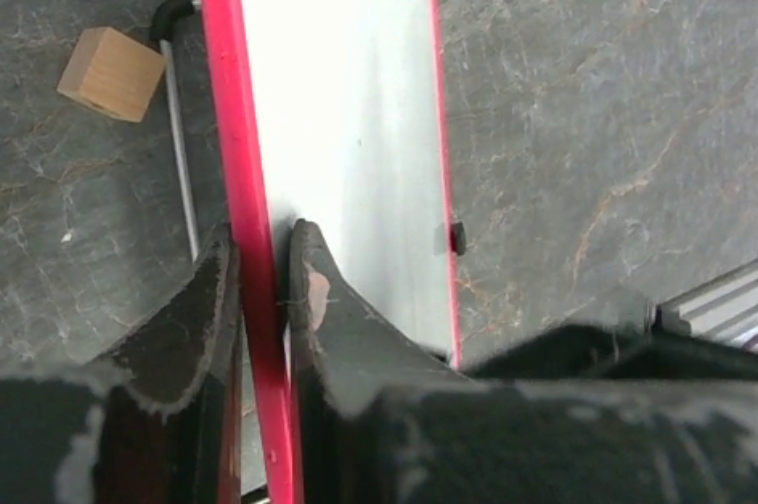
- is it lined up with the wooden block at (113,74) within 2 in or not
- No.
- find the forward offset of the wooden block at (113,74) from the fingertips along the approach axis
- 4.8 in.
